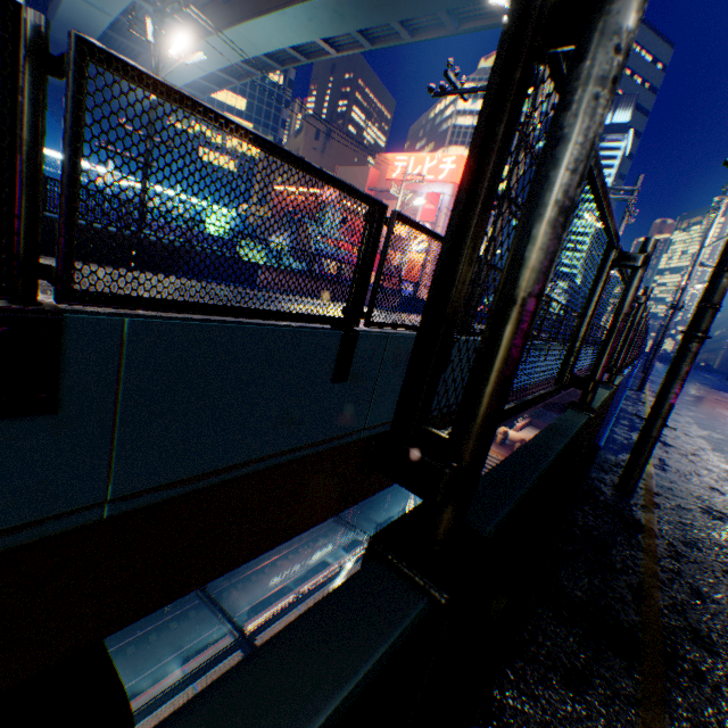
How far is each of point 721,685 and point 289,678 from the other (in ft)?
11.2

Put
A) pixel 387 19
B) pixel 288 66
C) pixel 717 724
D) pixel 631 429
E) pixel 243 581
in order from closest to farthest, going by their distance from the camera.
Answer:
pixel 717 724, pixel 631 429, pixel 387 19, pixel 243 581, pixel 288 66

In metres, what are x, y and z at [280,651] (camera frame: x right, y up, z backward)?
(-0.13, -0.43, -0.55)

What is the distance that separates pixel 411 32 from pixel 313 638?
82.5 feet

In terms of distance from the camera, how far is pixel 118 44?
2734 cm

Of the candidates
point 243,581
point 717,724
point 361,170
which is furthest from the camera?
point 361,170

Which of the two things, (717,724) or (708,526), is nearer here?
(717,724)

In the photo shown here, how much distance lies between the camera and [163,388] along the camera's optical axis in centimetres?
247

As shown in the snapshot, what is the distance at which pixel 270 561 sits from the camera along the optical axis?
24.5m

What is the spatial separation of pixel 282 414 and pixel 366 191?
64219 millimetres

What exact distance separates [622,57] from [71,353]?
8.26 feet

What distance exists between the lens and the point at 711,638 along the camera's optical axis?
8.91ft

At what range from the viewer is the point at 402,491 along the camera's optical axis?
37250 millimetres

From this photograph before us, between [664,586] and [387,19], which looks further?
[387,19]

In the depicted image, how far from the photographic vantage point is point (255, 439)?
3270 millimetres

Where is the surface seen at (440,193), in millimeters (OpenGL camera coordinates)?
(11384, 25214, -53969)

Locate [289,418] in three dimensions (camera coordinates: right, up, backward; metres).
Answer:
(-0.72, -0.52, -3.52)

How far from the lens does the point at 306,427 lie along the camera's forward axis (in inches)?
148

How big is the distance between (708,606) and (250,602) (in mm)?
23971

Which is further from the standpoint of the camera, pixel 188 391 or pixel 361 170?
pixel 361 170

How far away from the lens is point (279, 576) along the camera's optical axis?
936 inches

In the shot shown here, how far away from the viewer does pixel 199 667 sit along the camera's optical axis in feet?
33.6

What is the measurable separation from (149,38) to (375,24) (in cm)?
964
